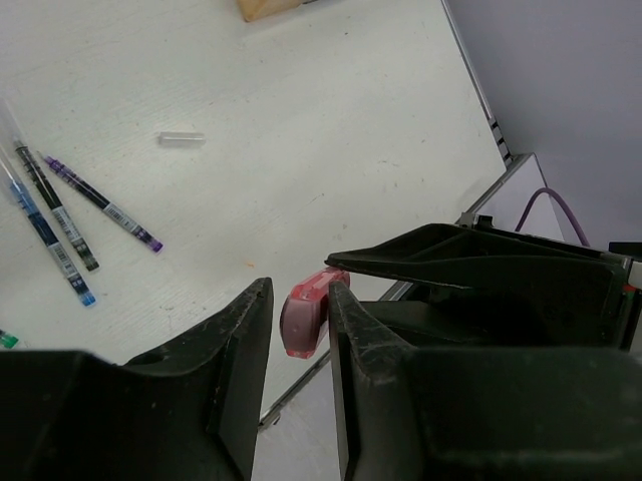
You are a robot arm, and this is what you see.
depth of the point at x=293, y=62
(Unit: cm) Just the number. 44.0
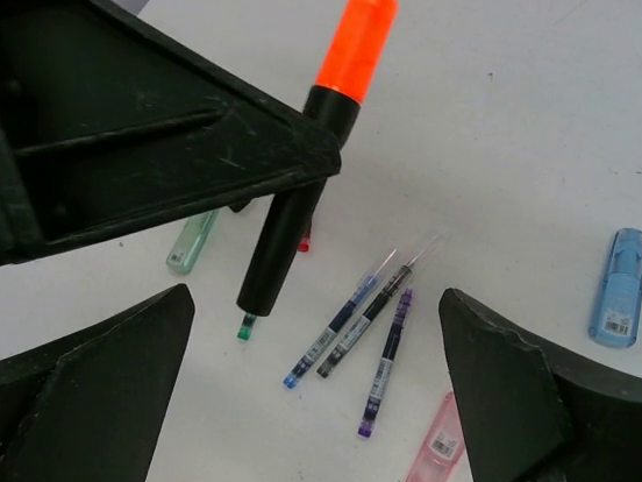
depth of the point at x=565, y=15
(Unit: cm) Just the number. 40.9
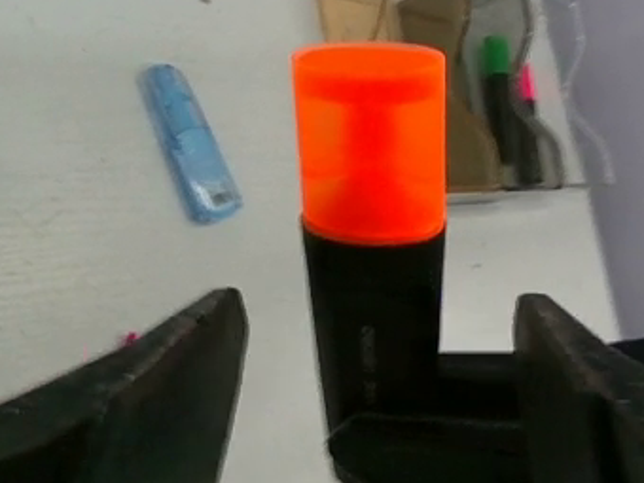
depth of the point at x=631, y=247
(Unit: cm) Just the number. 70.9
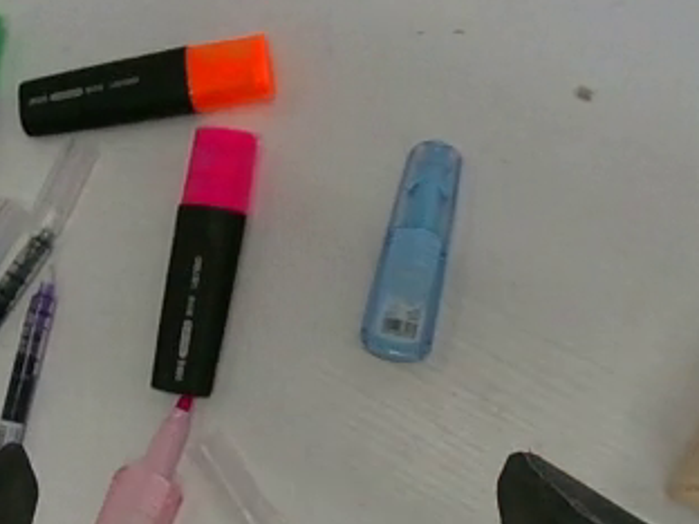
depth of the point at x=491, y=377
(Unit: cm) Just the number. 33.2
